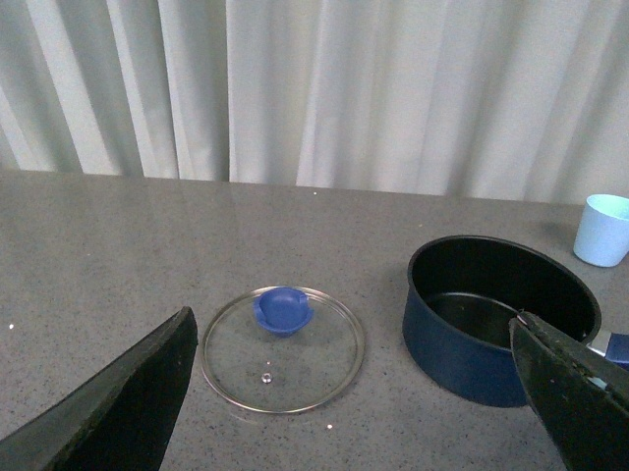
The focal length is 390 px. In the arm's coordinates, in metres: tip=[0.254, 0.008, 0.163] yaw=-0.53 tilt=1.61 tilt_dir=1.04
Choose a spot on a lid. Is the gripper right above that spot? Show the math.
Lid: pixel (265, 372)
Spot straight below the gripper: below the picture
Gap right in the picture ≈ -0.047 m
Gap up in the picture ≈ 0.196 m
Picture right, in the arm's axes = (cos(yaw), sin(yaw)) = (cos(-0.53), sin(-0.53)) = (0.863, -0.506)
Picture up, in the arm's axes = (-sin(yaw), cos(yaw)) = (0.506, 0.863)
Move = gap right × picture right + gap up × picture up = -0.047 × (0.863, -0.506) + 0.196 × (0.506, 0.863) = (0.059, 0.193) m
Goal = tip + move = (0.254, 0.008) + (0.059, 0.193) = (0.313, 0.201) m
Length of the move = √(0.059² + 0.193²) = 0.202 m
Lined up (within 0.02 m)? 0.202 ≥ 0.02, so no
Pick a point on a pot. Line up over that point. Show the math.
Pot: pixel (470, 282)
Spot straight below the gripper: below the picture
Gap right in the picture ≈ 0.185 m
Gap up in the picture ≈ 0.307 m
Picture right, in the arm's axes = (cos(yaw), sin(yaw)) = (cos(-0.53), sin(-0.53)) = (0.863, -0.506)
Picture up, in the arm's axes = (-sin(yaw), cos(yaw)) = (0.506, 0.863)
Move = gap right × picture right + gap up × picture up = 0.185 × (0.863, -0.506) + 0.307 × (0.506, 0.863) = (0.315, 0.171) m
Goal = tip + move = (0.254, 0.008) + (0.315, 0.171) = (0.569, 0.179) m
Length of the move = √(0.315² + 0.171²) = 0.358 m
Lined up to begin with (within 0.02 m)? 0.358 ≥ 0.02, so no
